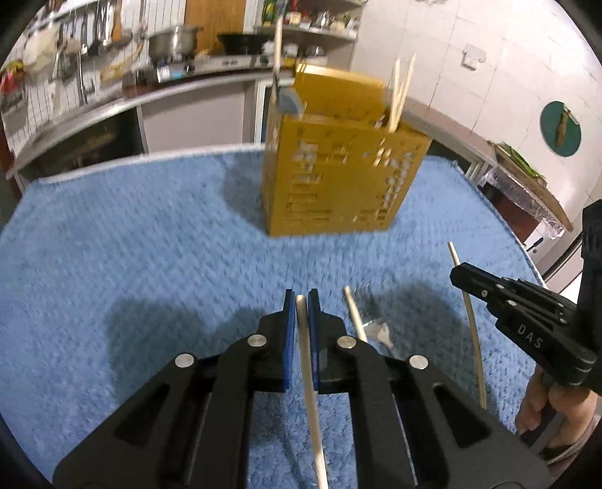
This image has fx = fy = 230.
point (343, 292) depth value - 21 cm
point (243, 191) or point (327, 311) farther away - point (243, 191)
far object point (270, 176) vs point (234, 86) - point (234, 86)
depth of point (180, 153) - 33 cm
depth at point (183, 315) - 17 cm
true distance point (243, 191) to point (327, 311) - 18 cm
